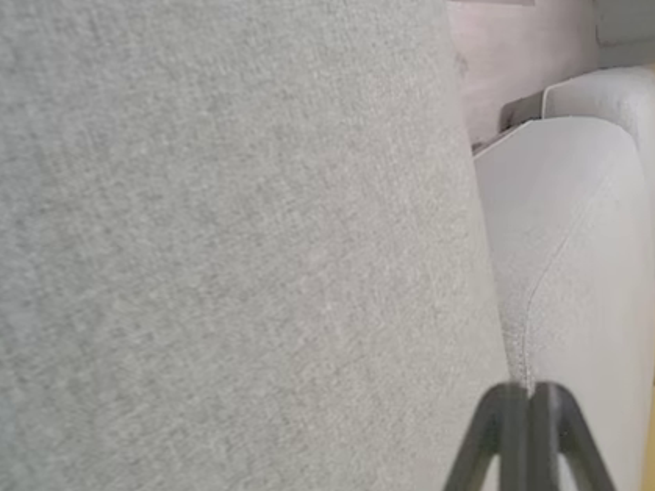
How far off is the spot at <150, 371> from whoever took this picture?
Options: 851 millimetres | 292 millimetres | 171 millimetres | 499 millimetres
171 millimetres
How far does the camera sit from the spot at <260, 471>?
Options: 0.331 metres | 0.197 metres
0.197 metres
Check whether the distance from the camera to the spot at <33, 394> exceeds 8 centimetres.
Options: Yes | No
Yes
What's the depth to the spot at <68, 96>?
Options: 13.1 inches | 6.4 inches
6.4 inches
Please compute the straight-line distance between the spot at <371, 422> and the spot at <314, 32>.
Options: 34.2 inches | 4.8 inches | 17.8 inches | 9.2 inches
4.8 inches
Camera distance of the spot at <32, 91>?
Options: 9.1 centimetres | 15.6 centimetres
15.6 centimetres
